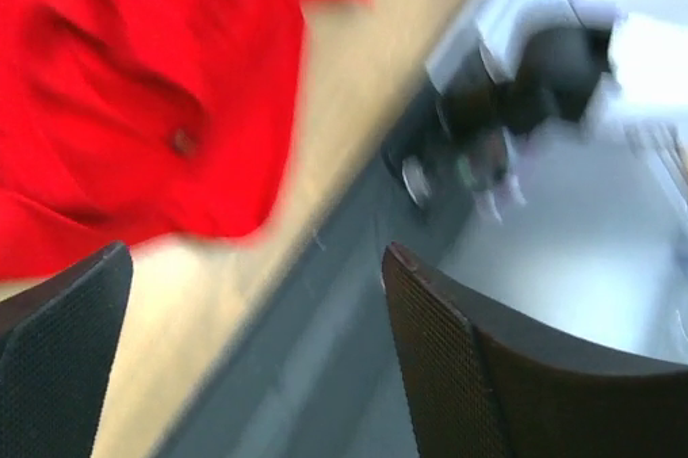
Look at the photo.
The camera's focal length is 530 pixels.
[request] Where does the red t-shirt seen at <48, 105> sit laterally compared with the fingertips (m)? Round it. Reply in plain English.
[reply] Relative to the jaws, the side-to-side position of the red t-shirt seen at <48, 105> is 0.12m to the left.
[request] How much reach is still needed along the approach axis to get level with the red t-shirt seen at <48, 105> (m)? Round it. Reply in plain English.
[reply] Along the tool axis, the red t-shirt seen at <48, 105> sits beyond the tool tip by 0.14m.
